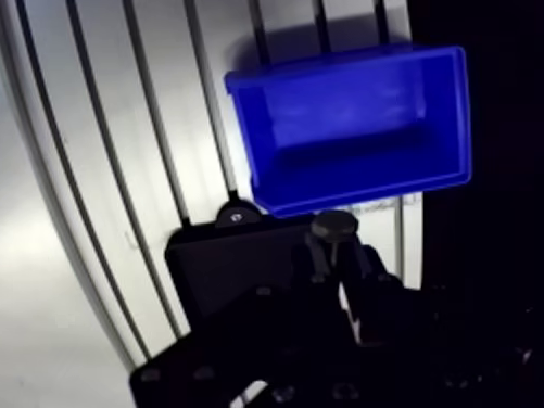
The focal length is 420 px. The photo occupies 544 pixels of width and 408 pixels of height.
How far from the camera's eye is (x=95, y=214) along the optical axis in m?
0.379

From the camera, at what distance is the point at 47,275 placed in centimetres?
39.9

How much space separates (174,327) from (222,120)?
0.243m

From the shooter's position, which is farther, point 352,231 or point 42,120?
point 42,120

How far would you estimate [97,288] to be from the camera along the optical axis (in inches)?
16.58

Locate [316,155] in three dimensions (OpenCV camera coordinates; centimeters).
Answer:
(3.8, -4.1, 35.1)

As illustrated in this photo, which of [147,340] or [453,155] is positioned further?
[147,340]

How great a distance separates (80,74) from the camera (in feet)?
1.051

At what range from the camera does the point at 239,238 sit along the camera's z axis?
0.374 meters

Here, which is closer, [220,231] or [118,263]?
[220,231]

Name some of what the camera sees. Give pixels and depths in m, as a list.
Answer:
- tray [223, 271]: 0.402 m
- bin [354, 124]: 0.346 m

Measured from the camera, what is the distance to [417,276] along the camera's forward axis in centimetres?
41.3

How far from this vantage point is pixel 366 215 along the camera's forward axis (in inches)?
15.19

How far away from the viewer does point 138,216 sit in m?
0.381

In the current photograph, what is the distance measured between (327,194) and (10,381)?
0.528 m

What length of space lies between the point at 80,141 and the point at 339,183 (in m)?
0.230

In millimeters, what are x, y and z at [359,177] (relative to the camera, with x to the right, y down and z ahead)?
(67, -20, 315)

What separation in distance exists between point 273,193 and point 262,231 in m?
0.063
